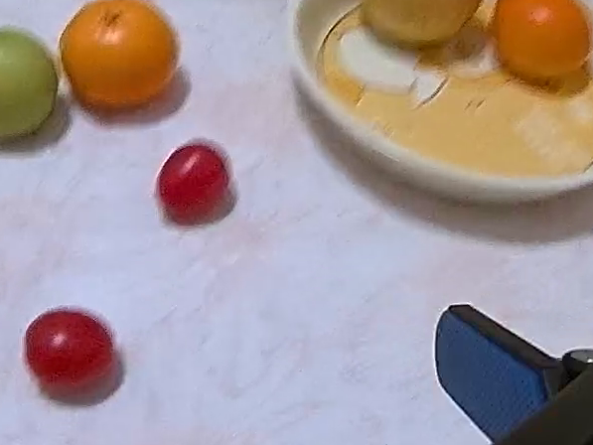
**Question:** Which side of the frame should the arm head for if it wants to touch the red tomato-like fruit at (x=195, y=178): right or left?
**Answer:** left

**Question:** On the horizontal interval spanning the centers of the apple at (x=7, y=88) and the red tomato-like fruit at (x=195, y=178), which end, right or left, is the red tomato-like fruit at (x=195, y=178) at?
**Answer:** right

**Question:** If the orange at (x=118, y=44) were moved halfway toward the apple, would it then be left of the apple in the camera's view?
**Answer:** no

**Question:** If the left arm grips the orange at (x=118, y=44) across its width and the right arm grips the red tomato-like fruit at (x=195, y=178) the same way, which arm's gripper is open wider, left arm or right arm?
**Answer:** left arm

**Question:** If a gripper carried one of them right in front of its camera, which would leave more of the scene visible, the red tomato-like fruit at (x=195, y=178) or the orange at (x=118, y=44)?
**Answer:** the red tomato-like fruit

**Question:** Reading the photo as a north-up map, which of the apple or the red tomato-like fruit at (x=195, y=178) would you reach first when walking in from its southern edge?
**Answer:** the red tomato-like fruit

